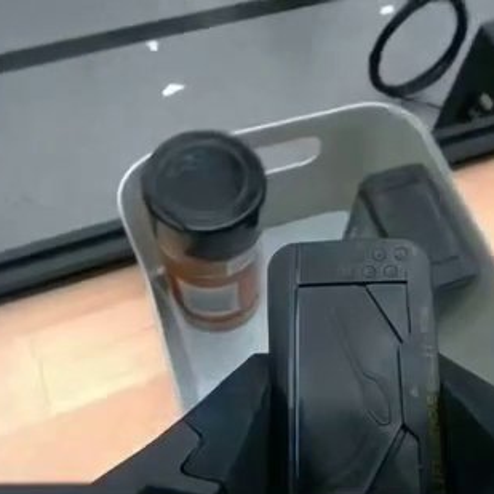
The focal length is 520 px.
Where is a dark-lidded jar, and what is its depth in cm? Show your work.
Location: (202, 178)
Edges: (154, 231), (259, 231)
Size in the image = 259 - 154 = 105 px
Real size ≈ 3.8 cm
Depth = focal length · real size / size in the image = 520 · 3.8 / 105 = 18.8 cm
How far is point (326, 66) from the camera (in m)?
1.448
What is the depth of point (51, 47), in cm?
141.0
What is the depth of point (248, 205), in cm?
17.9
